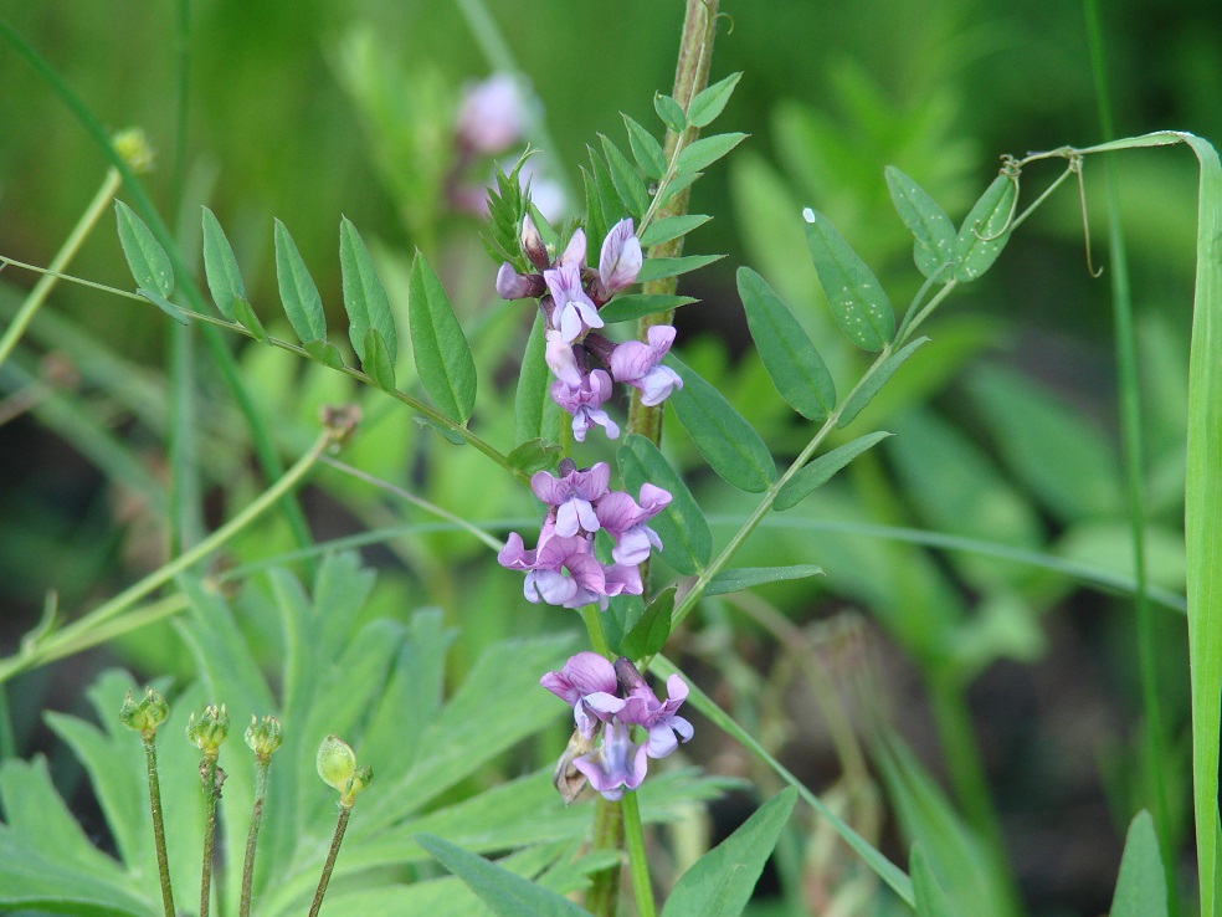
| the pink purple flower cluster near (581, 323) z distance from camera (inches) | 9.4 |
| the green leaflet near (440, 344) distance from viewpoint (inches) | 10.3 |
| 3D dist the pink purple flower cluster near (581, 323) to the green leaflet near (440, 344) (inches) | 1.2 |
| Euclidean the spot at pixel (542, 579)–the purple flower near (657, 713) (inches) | 1.0 |
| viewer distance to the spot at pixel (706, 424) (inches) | 10.7 |
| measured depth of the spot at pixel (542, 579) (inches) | 9.4 |
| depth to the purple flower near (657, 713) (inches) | 9.7 |
